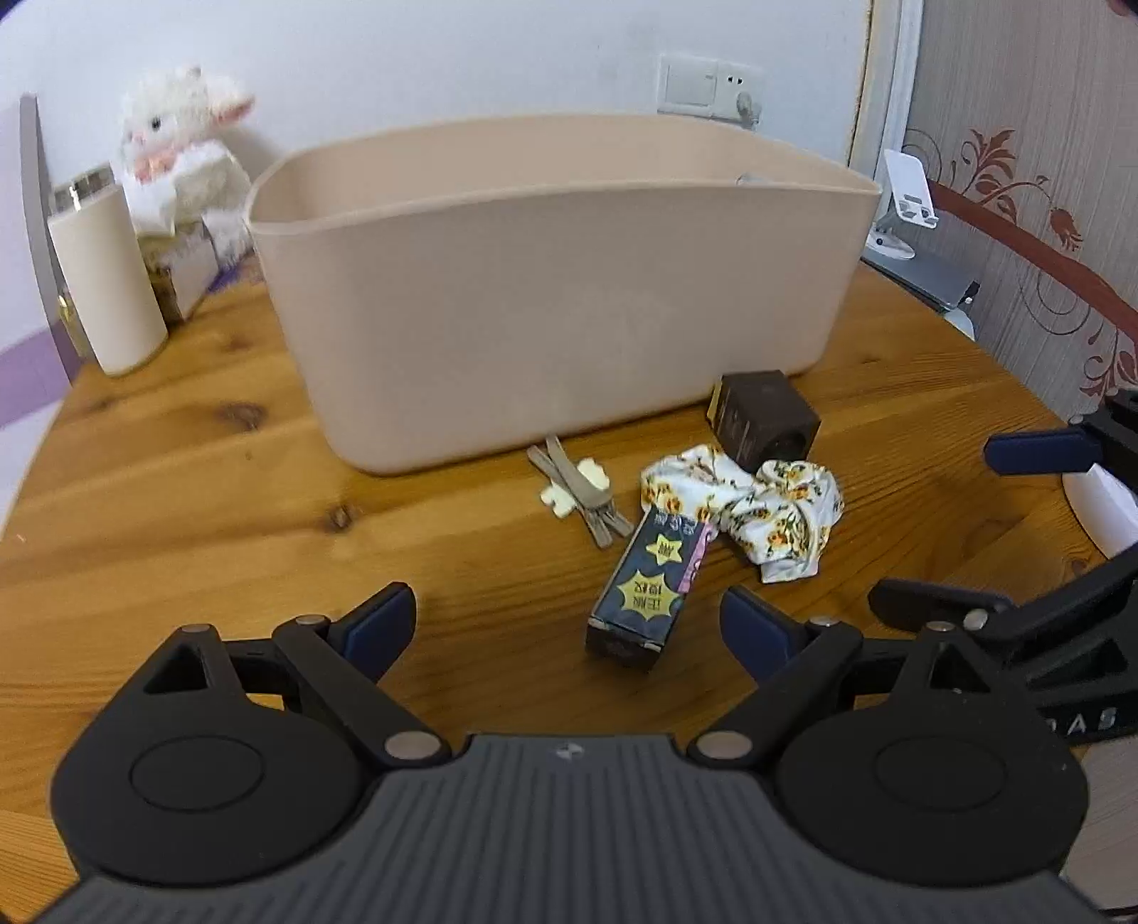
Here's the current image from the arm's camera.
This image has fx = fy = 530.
Input: In the real world, how wide is the glossy star-printed carton? Reply in plain English.
Output: It measures about 25 millimetres.
Input: Find the distance between the knotty wooden table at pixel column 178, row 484 and the camera. Reply in plain English.
Output: It's roughly 216 millimetres from the lens.
Input: If you measured straight from the knotty wooden table to the glossy star-printed carton at pixel column 644, row 594 with a ruler, what would you get? Reply in plain English.
Output: 231 millimetres
